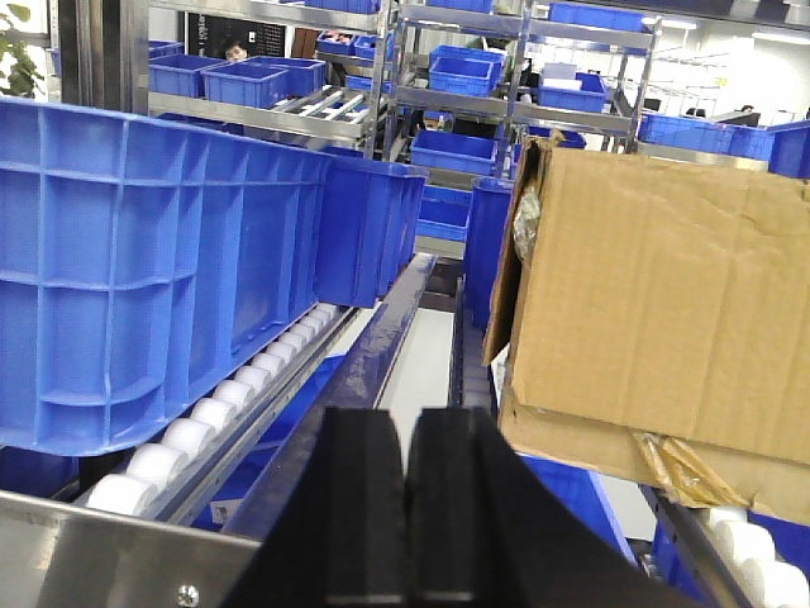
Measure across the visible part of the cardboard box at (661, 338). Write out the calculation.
Real span: about 18.8 cm
Endpoints: (639, 482), (689, 164)
Span in the image = sqrt((689 - 639)^2 + (482 - 164)^2) = 322 px
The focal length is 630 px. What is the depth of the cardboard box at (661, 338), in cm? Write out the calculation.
Depth = focal length * real span / span in the image = 630 * 18.8 / 322 = 36.8 cm
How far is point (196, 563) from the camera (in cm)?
24.0
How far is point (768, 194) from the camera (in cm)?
34.9
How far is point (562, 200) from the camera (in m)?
0.369
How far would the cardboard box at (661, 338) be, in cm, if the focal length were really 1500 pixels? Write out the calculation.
Depth = focal length * real span / span in the image = 1500 * 18.8 / 322 = 87.6 cm
